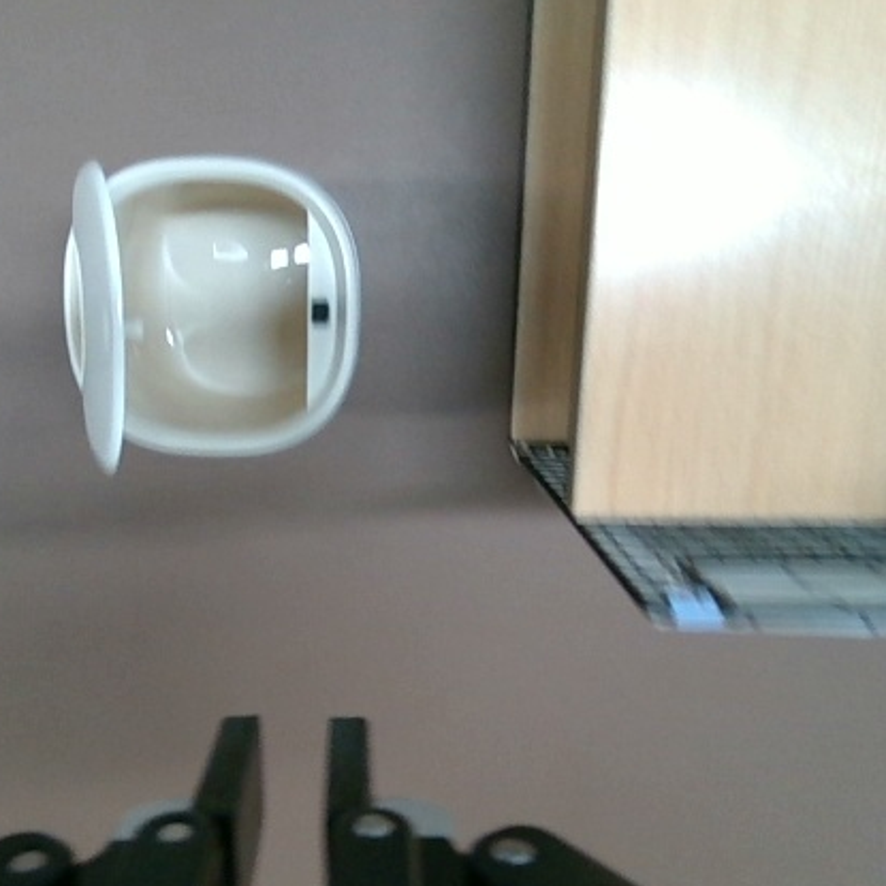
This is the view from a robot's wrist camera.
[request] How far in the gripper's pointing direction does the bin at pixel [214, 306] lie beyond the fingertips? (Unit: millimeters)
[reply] 357 mm
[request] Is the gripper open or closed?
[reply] The gripper is open, with a gap between its two fingers.
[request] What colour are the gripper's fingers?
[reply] Black
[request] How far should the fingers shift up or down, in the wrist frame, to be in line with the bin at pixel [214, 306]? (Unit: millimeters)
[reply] 100 mm up
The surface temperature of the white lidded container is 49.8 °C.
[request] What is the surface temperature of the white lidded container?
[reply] The surface temperature of the white lidded container is 49.8 °C.
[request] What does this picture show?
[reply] A white container with its lid raised sits near a light wooden box-like object with dark wire mesh beside it, with two black gripper fingers at the bottom edge.
